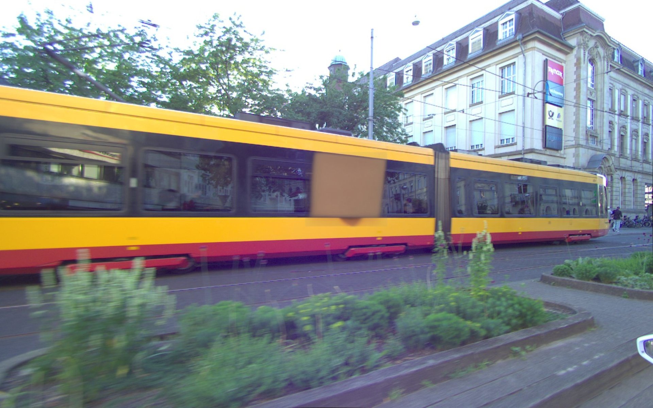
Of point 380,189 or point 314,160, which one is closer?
point 314,160

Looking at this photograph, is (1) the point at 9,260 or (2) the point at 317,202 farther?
(2) the point at 317,202

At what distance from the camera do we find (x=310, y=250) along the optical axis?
8.39 m

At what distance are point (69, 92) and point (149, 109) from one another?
4.13 feet

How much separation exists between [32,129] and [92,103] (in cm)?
99

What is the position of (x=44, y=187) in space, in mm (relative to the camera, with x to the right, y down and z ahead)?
(-6318, -398, 7431)

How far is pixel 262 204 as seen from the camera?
768cm

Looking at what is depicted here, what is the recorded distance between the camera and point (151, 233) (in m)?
6.47

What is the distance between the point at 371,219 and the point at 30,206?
713cm

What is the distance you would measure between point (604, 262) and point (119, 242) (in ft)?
29.8

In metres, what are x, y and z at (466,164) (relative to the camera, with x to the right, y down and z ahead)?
(4.67, -1.38, 11.35)

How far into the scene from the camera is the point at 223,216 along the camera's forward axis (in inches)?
283

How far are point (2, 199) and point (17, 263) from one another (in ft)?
3.39

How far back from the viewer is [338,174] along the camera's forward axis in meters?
11.5

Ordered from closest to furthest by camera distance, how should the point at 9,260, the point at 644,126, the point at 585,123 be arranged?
the point at 9,260, the point at 585,123, the point at 644,126

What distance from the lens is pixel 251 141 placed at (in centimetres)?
738

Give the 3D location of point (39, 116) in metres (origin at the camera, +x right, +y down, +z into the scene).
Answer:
(-4.90, -1.47, 5.68)

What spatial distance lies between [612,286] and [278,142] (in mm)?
6866

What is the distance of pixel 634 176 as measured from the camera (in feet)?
134

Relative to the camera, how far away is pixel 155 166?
6604 mm

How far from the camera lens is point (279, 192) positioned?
8101 millimetres

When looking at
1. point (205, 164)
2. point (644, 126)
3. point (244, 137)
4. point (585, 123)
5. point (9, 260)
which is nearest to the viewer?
point (9, 260)

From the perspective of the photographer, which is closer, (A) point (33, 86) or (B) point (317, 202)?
(A) point (33, 86)
